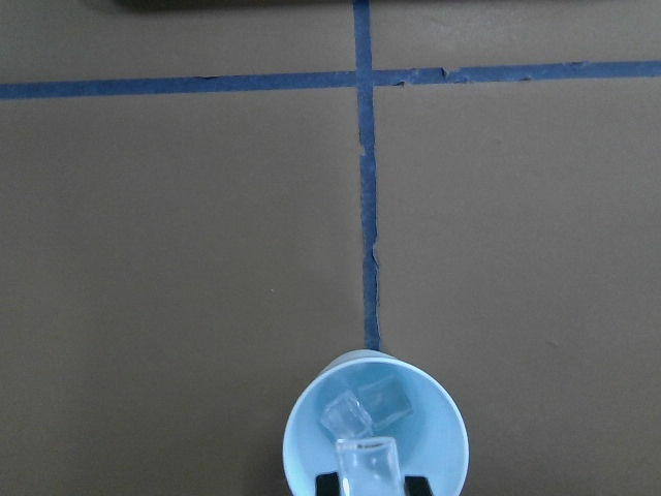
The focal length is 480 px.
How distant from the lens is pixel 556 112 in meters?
0.29

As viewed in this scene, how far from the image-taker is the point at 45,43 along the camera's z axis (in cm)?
29.1

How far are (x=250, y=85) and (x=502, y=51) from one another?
154mm

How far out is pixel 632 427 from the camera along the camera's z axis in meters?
0.28

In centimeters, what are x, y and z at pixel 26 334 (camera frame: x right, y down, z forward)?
(-18.2, 5.2, 28.4)

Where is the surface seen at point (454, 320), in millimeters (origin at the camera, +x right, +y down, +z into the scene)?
(73, 44, 283)

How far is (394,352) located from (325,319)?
1.76 inches

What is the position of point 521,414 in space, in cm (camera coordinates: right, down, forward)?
(11.1, 9.9, 28.0)

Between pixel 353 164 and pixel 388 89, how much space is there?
0.05 m

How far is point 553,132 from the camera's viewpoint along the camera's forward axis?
0.943 ft

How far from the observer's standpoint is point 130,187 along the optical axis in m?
0.29

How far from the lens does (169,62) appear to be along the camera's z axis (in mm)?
290

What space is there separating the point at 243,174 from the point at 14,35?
0.17 metres

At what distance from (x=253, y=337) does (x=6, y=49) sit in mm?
233

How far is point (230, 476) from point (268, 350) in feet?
0.25

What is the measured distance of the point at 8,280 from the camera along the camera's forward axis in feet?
0.94

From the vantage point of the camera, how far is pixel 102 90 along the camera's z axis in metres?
0.29

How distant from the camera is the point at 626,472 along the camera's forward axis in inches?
10.95
